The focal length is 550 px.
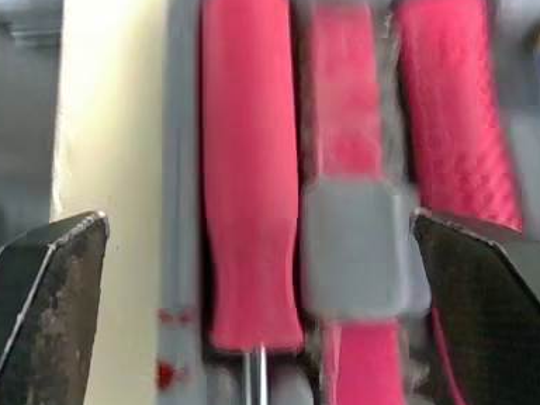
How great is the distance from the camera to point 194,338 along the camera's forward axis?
119 millimetres

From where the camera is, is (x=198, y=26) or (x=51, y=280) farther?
(x=198, y=26)

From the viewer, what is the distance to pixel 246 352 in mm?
119

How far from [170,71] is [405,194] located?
0.209 feet

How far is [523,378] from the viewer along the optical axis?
72 mm

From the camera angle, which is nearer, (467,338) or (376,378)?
(467,338)

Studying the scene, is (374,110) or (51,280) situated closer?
(51,280)

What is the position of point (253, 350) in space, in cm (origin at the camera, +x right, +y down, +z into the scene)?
(-0.4, 3.2, 11.9)

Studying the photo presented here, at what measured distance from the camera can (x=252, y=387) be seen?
119 mm

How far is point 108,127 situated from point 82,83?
16 mm

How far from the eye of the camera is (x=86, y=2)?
160 millimetres

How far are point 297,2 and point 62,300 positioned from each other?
10.0cm

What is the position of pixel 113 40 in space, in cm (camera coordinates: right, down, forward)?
(-4.7, -4.8, 15.7)

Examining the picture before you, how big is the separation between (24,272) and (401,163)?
96mm

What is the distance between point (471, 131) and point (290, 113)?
44 millimetres

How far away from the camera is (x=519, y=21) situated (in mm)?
146

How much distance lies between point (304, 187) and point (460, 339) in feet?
0.168

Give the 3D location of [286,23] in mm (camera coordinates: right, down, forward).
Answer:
(4, -45, 137)

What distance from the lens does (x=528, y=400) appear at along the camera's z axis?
0.234ft

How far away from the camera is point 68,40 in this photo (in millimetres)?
156

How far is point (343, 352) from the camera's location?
121mm
